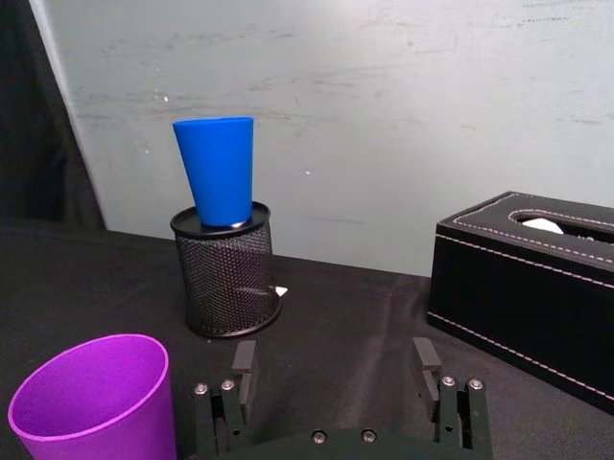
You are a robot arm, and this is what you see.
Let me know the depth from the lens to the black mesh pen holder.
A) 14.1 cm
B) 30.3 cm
B
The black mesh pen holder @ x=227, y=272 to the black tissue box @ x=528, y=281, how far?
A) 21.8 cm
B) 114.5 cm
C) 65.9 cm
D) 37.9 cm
A
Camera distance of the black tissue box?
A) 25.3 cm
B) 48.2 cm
A
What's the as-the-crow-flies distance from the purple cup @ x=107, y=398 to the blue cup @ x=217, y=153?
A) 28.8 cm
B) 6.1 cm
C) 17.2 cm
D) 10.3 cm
C
